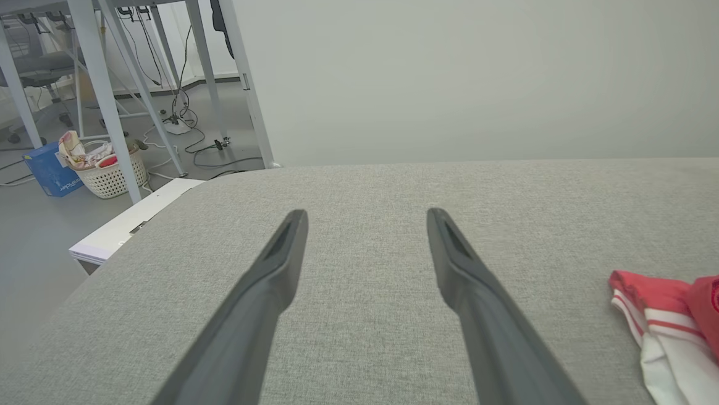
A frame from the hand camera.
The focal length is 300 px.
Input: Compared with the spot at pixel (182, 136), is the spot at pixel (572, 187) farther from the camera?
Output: no
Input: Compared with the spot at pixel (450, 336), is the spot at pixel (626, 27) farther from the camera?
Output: yes
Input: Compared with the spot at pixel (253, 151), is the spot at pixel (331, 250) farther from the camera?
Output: no
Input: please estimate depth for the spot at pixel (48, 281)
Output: 88.9 centimeters
